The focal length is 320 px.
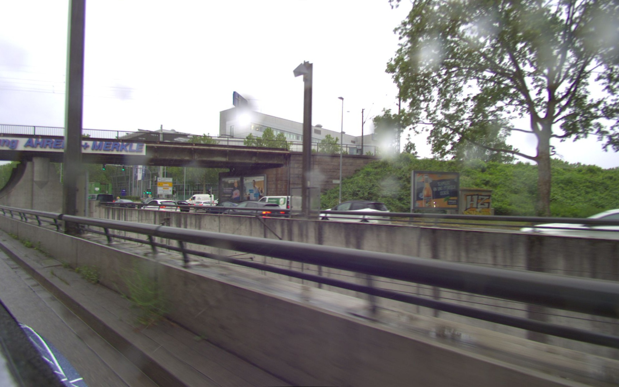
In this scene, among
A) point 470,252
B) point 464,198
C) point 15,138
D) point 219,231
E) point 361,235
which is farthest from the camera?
point 15,138

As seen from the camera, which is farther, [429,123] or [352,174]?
[352,174]

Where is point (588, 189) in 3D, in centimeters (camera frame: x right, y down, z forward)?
(2975, -27, 3374)

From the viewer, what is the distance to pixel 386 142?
2373cm

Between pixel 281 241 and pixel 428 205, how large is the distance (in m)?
14.5

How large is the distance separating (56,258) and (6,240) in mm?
5773

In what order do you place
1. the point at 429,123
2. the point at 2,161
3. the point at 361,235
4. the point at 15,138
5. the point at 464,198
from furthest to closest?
1. the point at 2,161
2. the point at 15,138
3. the point at 464,198
4. the point at 429,123
5. the point at 361,235

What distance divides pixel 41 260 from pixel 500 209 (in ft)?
98.3

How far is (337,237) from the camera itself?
37.9 feet

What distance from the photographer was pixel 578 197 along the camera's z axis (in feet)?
102

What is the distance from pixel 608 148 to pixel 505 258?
61.0 feet

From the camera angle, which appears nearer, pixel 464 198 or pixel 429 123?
pixel 429 123

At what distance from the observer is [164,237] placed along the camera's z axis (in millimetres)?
20376

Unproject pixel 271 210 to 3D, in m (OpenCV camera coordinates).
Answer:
(-1.46, 0.78, 14.24)

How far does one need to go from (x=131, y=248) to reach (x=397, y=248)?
21337mm

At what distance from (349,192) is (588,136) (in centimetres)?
1748

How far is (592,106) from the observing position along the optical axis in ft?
66.0

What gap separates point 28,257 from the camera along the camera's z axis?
7297 millimetres

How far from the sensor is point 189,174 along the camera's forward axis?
69.0 metres

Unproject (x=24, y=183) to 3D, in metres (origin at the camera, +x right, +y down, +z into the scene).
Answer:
(-23.77, -0.72, 27.33)

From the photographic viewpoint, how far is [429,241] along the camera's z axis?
9392 millimetres

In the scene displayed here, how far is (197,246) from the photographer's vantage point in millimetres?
17708

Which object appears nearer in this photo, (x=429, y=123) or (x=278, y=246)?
(x=278, y=246)
